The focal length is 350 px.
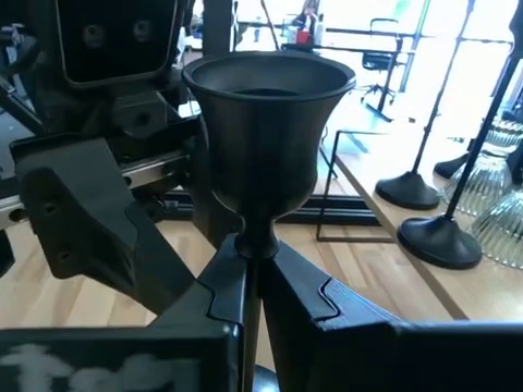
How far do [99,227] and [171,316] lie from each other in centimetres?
6.0

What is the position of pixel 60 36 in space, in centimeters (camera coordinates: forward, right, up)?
(11.5, -7.0, 5.6)

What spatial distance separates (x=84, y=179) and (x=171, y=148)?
0.170 ft

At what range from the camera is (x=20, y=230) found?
1.648 feet

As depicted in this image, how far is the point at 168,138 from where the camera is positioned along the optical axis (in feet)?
0.50

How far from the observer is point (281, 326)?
0.08m

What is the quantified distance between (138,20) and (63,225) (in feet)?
0.26

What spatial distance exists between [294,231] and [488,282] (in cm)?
32.0

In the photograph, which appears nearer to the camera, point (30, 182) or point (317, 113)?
point (317, 113)

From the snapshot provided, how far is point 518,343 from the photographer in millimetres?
38

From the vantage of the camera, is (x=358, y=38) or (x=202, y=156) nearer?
(x=202, y=156)

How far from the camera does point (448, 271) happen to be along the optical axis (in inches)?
12.04

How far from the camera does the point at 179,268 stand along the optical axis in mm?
103

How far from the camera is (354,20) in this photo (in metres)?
3.92

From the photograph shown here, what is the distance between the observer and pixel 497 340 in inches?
1.48

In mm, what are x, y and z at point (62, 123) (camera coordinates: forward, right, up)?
(130, -77, 28)

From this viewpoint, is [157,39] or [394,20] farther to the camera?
[394,20]
